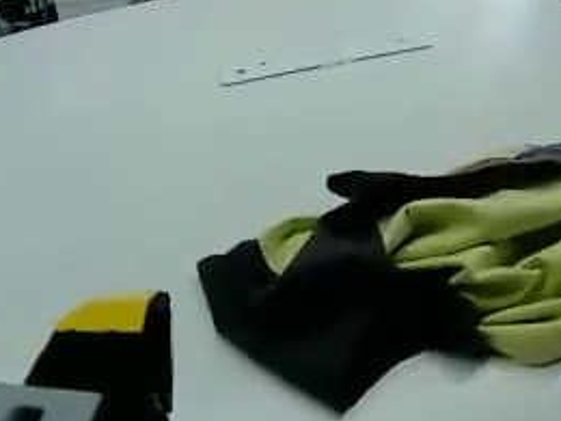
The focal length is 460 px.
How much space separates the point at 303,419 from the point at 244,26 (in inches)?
26.48

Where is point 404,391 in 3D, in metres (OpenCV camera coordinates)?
(0.059, 0.097, 0.220)

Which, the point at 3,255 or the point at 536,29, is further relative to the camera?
the point at 536,29

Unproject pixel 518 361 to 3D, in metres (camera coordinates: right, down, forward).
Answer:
(0.122, 0.089, 0.214)

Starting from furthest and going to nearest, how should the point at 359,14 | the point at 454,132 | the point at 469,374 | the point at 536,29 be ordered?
the point at 359,14 → the point at 536,29 → the point at 454,132 → the point at 469,374

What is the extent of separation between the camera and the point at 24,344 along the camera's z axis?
267 mm

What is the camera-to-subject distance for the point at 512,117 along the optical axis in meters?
0.41

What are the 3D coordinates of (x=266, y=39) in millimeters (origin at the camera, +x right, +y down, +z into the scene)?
(-26, -258, 665)

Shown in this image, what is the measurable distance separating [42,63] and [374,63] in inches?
23.63

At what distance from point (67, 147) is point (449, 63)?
0.47 m

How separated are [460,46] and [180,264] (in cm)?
49.0

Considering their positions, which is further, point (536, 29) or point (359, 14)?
point (359, 14)

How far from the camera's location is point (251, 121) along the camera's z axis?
467 mm

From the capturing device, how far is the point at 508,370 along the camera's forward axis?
0.701 ft

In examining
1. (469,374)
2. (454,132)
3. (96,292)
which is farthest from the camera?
(454,132)

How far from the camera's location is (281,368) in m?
0.24

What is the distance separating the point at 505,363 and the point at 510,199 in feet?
0.33

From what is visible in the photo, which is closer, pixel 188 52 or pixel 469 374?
pixel 469 374

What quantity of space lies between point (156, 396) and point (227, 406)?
0.510 ft

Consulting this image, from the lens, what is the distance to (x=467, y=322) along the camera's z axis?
22.8 centimetres

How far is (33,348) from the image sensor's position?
0.27 m

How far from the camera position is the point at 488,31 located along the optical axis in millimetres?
609

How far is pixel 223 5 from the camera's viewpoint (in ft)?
2.88
